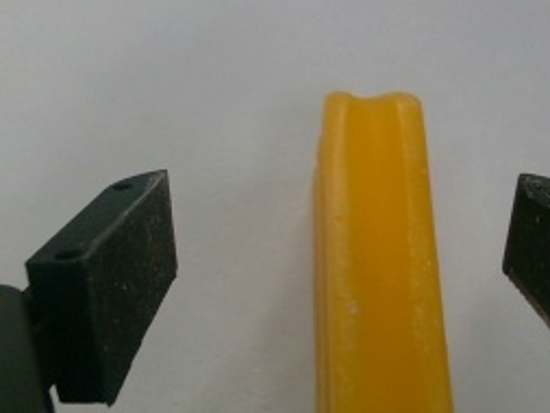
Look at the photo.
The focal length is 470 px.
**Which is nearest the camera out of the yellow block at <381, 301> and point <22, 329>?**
That would be point <22, 329>.

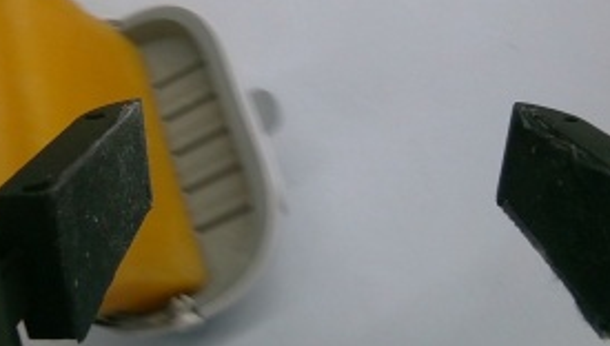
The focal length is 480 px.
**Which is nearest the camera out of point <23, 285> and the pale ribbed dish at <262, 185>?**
That would be point <23, 285>.

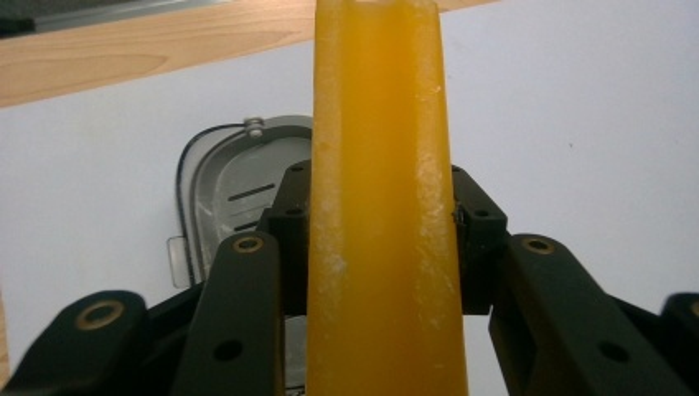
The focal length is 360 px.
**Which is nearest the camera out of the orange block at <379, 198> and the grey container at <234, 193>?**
That would be the orange block.

